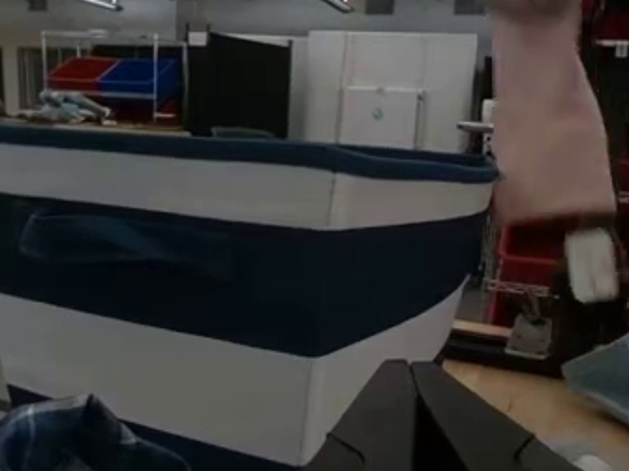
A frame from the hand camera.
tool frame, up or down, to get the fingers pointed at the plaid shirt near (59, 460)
down
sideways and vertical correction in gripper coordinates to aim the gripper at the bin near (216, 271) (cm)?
left 7.9 centimeters, then down 3.6 centimeters
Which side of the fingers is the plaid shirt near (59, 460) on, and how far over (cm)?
left 10.5 centimeters
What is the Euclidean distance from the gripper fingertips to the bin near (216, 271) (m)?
0.196 meters
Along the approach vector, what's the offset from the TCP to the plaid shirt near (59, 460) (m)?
0.063 meters
